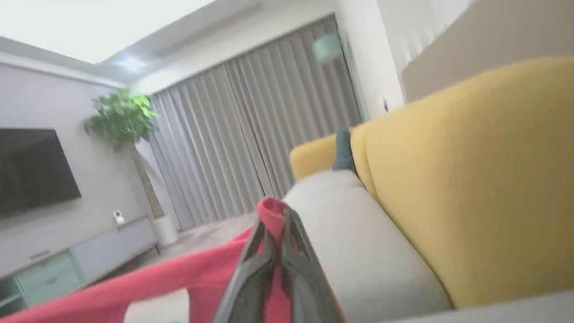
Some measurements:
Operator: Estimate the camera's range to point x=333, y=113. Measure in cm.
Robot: 367.4cm
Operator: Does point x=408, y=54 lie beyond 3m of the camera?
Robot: No
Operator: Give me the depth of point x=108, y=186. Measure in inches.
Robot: 120.9in
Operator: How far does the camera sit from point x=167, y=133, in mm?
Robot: 4008mm
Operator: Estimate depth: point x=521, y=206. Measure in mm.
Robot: 417mm
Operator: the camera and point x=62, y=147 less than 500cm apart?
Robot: Yes
